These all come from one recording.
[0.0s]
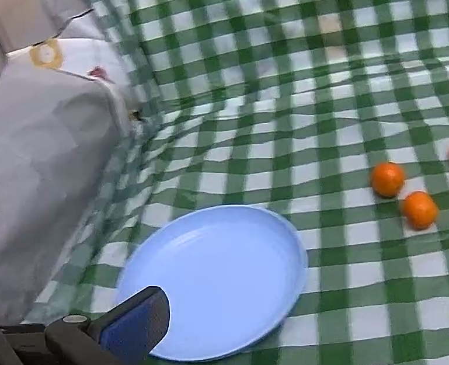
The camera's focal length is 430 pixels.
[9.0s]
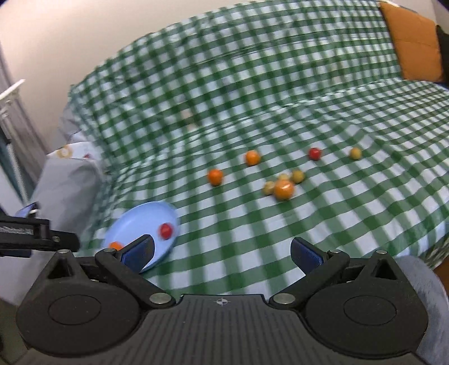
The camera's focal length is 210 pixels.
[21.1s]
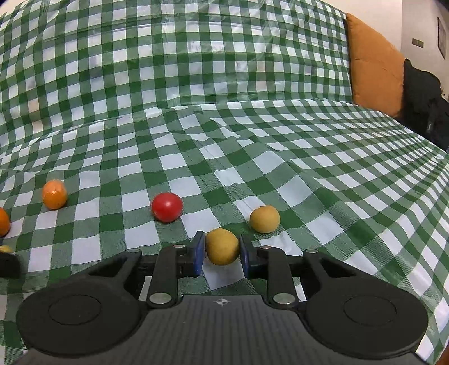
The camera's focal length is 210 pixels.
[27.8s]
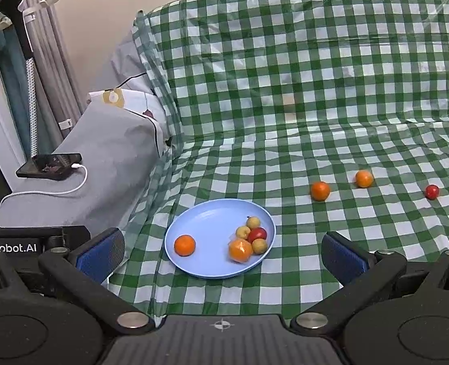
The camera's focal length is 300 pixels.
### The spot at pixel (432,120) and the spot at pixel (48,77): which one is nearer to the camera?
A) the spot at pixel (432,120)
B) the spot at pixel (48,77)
A

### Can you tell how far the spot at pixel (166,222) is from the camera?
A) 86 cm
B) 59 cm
B

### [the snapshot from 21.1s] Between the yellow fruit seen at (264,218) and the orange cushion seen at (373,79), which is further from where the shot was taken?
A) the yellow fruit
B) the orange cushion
B

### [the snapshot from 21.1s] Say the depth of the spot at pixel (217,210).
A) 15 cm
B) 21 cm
B

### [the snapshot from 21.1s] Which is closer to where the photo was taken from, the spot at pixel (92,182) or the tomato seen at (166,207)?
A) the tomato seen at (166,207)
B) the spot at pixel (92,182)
A

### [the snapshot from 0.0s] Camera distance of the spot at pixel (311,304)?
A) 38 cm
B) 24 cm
A

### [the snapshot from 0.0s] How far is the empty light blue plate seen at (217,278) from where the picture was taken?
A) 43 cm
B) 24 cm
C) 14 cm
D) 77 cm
A

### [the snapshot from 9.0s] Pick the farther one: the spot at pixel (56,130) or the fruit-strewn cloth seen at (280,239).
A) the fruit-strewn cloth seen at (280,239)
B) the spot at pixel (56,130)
B

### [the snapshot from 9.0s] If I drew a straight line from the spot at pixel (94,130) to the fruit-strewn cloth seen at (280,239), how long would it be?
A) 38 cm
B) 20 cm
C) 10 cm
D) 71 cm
D

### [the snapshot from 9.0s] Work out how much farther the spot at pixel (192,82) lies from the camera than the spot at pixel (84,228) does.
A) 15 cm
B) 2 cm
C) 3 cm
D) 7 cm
A

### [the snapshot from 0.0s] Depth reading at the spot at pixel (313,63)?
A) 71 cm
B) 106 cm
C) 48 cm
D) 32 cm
A

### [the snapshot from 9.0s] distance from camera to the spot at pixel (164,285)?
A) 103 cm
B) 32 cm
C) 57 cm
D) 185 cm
B

